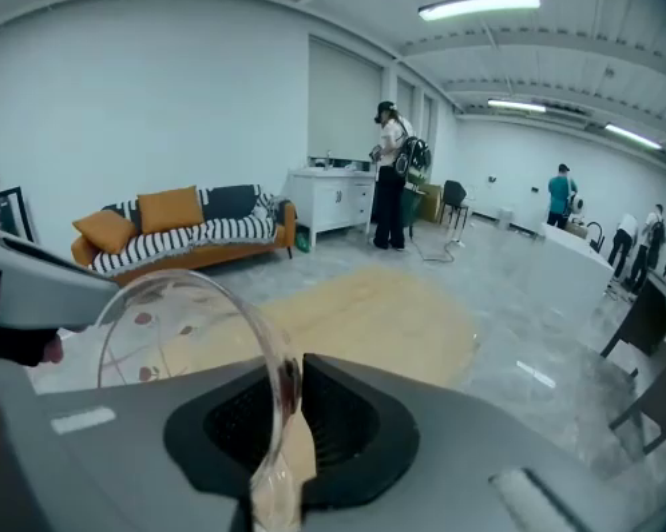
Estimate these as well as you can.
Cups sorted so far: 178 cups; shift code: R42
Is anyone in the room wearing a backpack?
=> Yes, the person standing by the white cabinet has something like a backpack on.
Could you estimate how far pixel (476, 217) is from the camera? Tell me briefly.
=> Pixel (476, 217) sits 4.51 metres from the camera.
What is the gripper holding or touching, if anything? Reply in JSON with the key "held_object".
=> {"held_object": "clear, see-through curved item with reddish marks, possibly a glass"}
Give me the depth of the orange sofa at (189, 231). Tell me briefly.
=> The orange sofa at (189, 231) appears at a camera distance of 1.25 metres.
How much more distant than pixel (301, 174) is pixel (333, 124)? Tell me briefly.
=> The depth of pixel (333, 124) exceeds that of pixel (301, 174) by 0.39 metres.
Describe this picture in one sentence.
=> A wrist or gripper camera looks past a clear, curved item into a bright room with a shiny grey floor, an orange sofa, a white cabinet and several people standing in the background.
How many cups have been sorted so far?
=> So far, 178 cups have been sorted.
